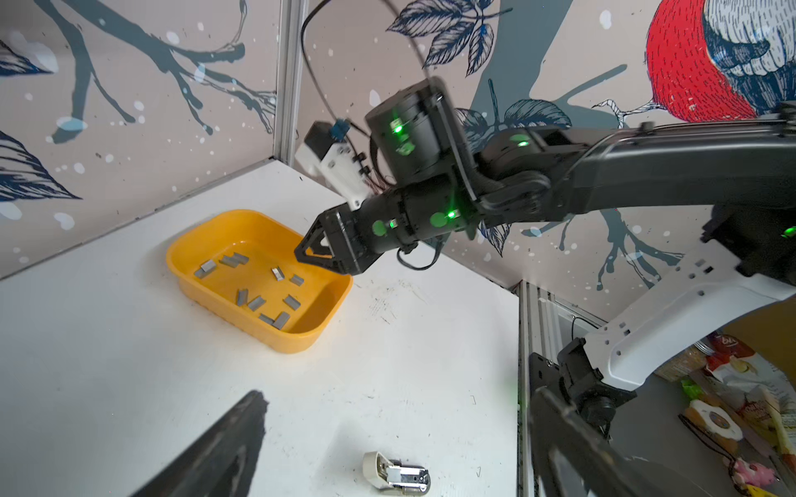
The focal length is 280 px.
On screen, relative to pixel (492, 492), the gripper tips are higher.
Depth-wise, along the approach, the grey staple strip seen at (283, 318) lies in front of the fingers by 278 mm.
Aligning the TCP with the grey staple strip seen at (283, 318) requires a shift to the left.
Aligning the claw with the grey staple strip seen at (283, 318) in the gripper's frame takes 170 mm left and 204 mm down.
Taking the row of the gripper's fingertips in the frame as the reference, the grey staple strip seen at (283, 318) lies above it.
